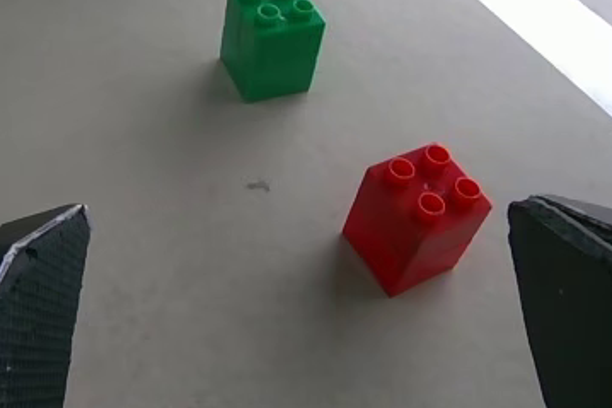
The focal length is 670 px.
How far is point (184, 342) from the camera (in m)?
0.208
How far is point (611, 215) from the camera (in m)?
0.084
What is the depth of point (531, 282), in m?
0.093
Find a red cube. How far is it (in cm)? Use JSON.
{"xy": [418, 212], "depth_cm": 20.2}
